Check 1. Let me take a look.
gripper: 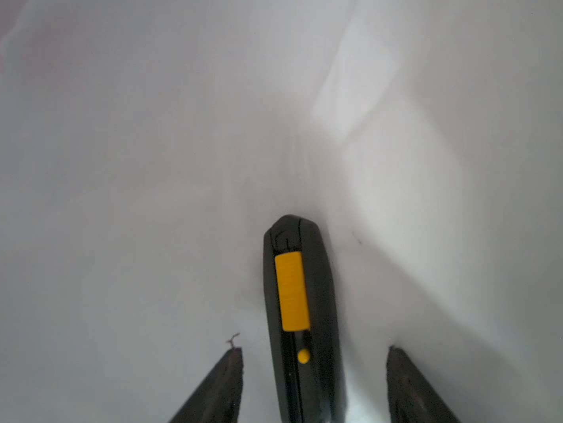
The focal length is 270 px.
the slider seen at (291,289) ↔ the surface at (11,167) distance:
194 mm.
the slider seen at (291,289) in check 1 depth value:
115 mm.
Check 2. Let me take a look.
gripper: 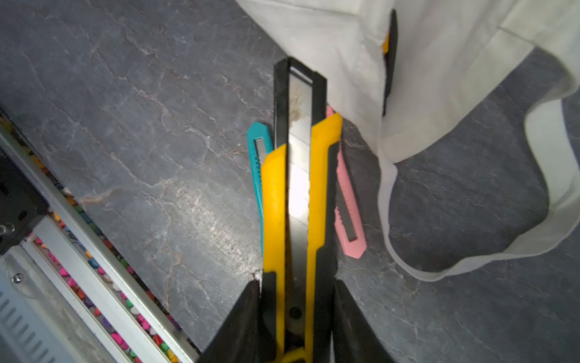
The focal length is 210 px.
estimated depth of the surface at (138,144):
227 mm.
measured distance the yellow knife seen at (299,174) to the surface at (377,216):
163 mm.
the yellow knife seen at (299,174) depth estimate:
80 mm.
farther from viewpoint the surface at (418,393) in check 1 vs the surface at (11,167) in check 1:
The surface at (11,167) in check 1.
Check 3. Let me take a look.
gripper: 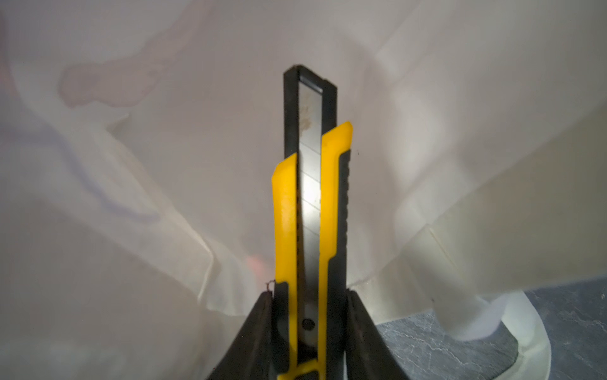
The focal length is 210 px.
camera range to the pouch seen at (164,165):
202 mm.
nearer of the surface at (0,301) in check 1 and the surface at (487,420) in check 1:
The surface at (487,420) in check 1.
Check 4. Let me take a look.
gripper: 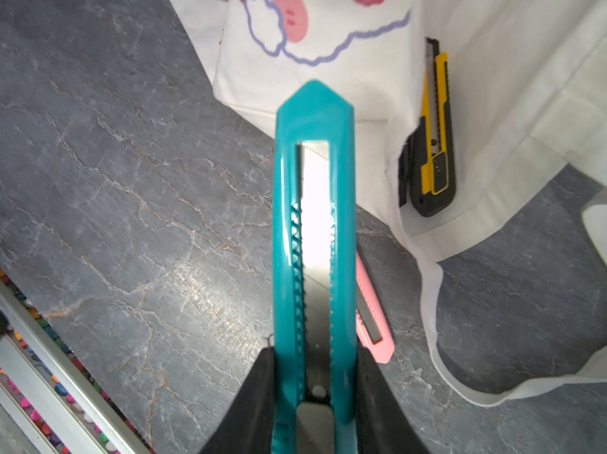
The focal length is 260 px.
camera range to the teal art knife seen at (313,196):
80 mm.
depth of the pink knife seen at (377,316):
214 mm.
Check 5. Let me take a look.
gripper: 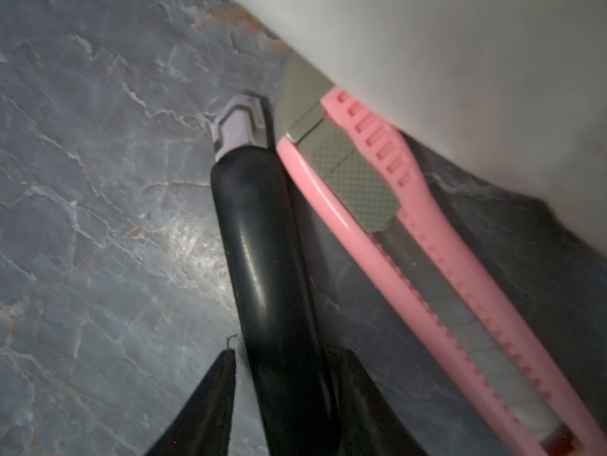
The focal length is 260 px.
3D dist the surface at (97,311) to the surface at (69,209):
44 mm.
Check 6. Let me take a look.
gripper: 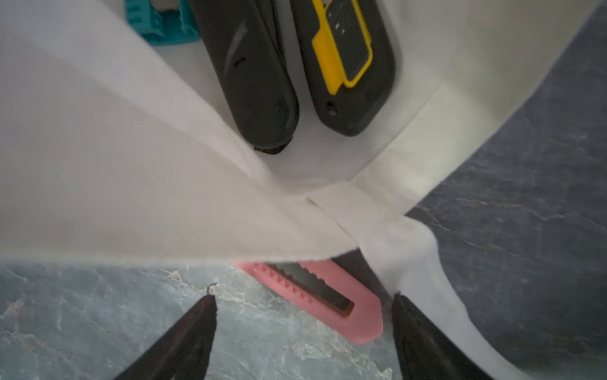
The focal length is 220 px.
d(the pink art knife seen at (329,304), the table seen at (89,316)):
156 mm.
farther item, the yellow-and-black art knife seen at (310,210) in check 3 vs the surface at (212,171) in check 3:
The surface at (212,171) in check 3.
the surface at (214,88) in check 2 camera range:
225 mm.
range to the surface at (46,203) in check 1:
177 mm.
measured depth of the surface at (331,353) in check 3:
81 mm.
